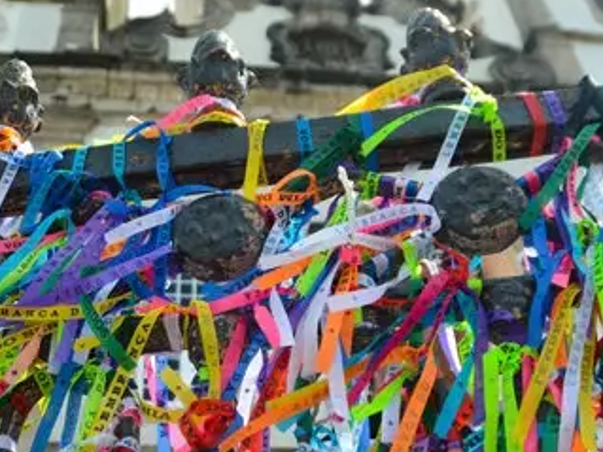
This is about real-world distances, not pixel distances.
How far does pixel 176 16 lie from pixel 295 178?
1471 cm

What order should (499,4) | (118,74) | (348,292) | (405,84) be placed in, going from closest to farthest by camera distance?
1. (348,292)
2. (405,84)
3. (118,74)
4. (499,4)

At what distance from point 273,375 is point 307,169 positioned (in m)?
0.47

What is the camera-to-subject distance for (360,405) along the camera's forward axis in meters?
2.10

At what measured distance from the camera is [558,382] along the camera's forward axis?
2.05 meters

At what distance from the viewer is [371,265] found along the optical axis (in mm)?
2246

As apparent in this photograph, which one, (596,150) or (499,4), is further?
(499,4)

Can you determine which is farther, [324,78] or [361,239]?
[324,78]

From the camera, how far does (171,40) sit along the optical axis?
1368 cm

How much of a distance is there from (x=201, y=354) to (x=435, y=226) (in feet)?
2.07

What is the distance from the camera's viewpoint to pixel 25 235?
209cm

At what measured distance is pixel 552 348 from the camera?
6.24 ft

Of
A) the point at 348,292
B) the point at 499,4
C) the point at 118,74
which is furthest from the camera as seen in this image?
the point at 499,4

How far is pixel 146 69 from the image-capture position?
37.4 ft

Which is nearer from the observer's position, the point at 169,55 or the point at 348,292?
the point at 348,292

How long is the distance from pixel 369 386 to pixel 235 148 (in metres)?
0.70

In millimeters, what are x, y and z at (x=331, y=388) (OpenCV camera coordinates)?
(59, 319, 1809)

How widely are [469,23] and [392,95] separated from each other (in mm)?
14973

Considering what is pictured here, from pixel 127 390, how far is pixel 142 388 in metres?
0.67

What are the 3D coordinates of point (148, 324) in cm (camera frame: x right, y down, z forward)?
(-34, 22, 203)

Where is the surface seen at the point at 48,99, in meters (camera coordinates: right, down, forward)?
(-3.01, -1.51, 10.74)

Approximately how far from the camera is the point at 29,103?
9.75ft

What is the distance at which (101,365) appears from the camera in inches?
81.8
